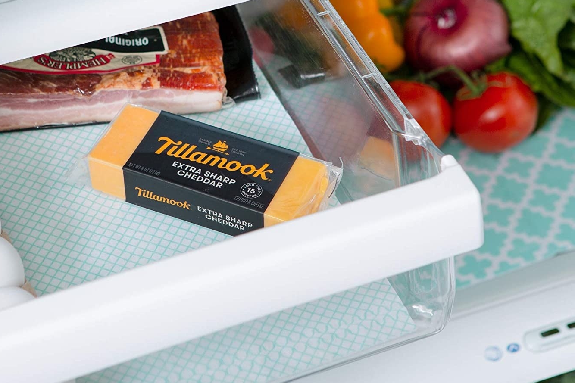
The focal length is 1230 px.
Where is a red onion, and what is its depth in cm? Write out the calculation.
Location: (457, 27)
Edges: (406, 49), (503, 8)
Size in the image = √((503 - 406)² + (49 - 8)²) = 105 px
Actual size ≈ 8.4 cm
Depth = focal length · actual size / size in the image = 1230 · 8.4 / 105 = 98.4 cm
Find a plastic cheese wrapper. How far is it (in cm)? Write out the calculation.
Location: (206, 172)
Edges: (92, 151), (329, 197)
Size in the image = √((329 - 92)² + (197 - 151)²) = 241 px
Actual size ≈ 13.8 cm
Depth = focal length · actual size / size in the image = 1230 · 13.8 / 241 = 70.4 cm
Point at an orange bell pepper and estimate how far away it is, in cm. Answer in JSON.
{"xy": [364, 10], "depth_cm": 98.3}
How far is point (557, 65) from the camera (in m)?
0.973
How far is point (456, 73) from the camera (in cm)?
98.6
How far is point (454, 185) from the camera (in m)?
0.636
